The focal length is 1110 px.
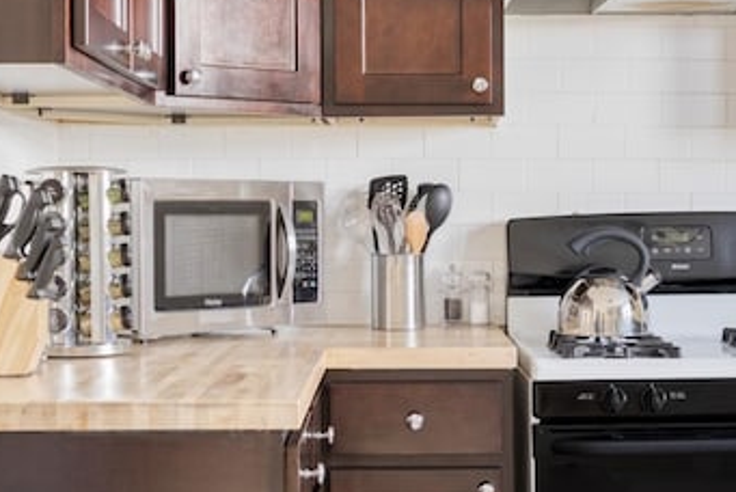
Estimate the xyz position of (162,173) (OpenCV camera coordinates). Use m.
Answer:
(-0.52, -0.18, 2.85)

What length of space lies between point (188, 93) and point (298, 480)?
3.12ft

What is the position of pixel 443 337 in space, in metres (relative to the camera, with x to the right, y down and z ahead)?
(0.17, 0.21, 2.52)

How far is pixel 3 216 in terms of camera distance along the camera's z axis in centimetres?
197

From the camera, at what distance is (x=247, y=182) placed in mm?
2530

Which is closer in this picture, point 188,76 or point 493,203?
point 188,76

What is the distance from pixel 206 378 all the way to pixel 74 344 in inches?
16.8

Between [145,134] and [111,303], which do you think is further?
[145,134]

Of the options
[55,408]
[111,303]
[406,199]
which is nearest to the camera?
[55,408]

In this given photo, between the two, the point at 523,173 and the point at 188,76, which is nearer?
the point at 188,76

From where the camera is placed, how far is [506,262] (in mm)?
2819

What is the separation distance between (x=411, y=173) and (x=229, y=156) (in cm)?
46

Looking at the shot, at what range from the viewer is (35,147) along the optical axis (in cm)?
268

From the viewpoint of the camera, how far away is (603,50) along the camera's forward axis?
2817 mm

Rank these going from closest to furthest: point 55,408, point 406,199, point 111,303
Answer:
1. point 55,408
2. point 111,303
3. point 406,199

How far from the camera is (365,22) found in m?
2.50

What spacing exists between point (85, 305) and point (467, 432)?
814 millimetres

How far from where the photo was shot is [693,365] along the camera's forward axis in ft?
7.27

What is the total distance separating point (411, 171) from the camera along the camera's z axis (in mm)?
2842

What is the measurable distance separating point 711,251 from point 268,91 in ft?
3.84

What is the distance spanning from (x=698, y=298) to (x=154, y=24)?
147 cm

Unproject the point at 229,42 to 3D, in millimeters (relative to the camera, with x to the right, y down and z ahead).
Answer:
(-297, -439, 2395)

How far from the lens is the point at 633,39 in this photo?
2.82m
